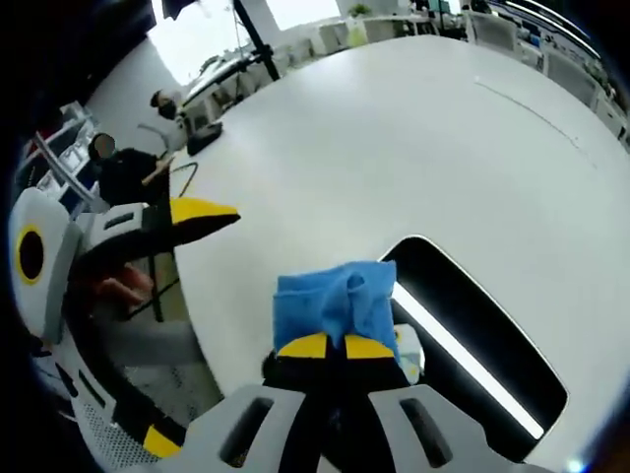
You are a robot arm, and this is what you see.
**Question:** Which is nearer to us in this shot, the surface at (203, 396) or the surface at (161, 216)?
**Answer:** surface at (161, 216)

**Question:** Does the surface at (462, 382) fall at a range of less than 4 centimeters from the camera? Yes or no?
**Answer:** no

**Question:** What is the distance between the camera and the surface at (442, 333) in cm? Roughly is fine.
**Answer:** 11

